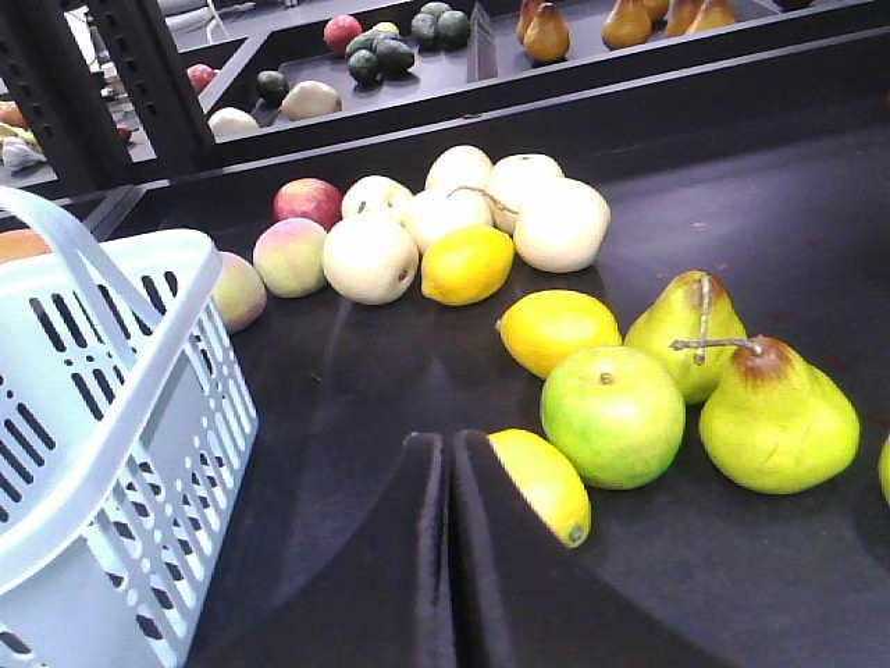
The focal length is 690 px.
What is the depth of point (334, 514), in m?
0.437
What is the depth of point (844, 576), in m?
0.335
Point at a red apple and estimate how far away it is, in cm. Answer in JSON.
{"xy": [310, 198], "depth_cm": 71.6}
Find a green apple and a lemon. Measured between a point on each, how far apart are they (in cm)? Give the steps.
Green apple: pixel (613, 407), depth ≈ 36.9 cm
Lemon: pixel (538, 469), depth ≈ 36.4 cm
Gap across the image ≈ 5.2 cm
Depth gap = 36.9 - 36.4 = 0.5 cm
Total distance = √(gap across the image² + depth gap²) = √(5.2² + 0.5²) = 5.2 cm
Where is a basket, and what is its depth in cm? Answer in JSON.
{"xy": [128, 430], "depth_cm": 30.6}
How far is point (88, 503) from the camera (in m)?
0.272
